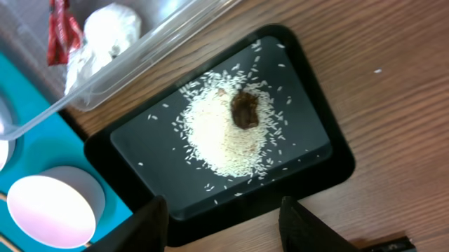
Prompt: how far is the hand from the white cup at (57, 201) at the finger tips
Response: 30.7 cm

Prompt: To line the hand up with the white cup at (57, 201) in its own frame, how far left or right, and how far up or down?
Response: left 22.0 cm / down 14.6 cm

